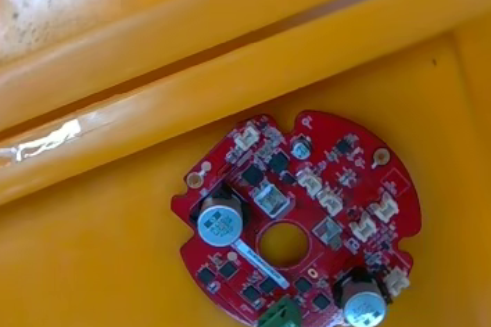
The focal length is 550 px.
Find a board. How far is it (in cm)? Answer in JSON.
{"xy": [301, 225], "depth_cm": 20.7}
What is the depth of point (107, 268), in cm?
20.9
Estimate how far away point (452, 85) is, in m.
0.21
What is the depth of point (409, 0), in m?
0.14
